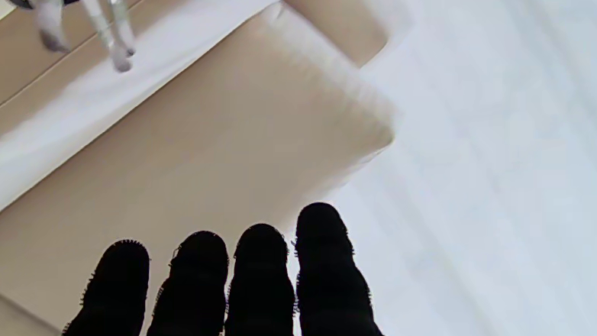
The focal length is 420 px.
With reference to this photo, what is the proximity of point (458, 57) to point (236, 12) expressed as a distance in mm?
314

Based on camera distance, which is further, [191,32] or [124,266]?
[191,32]

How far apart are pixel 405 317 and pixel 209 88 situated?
383 millimetres

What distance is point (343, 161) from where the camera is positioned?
49.8 cm

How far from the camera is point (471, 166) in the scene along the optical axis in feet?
1.97

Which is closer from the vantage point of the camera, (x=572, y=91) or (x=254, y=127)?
(x=254, y=127)

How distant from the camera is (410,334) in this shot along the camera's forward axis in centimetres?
56.1

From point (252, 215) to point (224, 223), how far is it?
0.03 metres

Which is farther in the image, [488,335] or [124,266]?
[488,335]

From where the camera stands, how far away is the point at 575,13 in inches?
25.97

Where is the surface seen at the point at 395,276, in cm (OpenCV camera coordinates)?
(12.3, 14.0, 55.3)

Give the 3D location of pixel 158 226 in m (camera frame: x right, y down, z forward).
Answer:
(-0.141, 0.058, 0.406)

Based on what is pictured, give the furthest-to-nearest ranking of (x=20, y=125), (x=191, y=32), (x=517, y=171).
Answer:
(x=517, y=171) > (x=191, y=32) > (x=20, y=125)

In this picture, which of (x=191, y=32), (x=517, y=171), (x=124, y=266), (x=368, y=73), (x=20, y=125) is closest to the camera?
(x=124, y=266)

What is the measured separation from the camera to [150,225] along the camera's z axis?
40.2cm

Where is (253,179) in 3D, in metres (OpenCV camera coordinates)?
(-0.050, 0.012, 0.452)

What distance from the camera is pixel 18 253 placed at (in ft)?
1.16

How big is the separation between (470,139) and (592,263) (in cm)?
30.3

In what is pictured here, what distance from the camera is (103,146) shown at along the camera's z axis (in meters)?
0.39

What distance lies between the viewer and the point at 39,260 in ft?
1.18

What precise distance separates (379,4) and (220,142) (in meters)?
0.28

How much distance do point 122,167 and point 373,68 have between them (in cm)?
32.3

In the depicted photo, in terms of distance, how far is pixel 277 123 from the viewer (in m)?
0.47
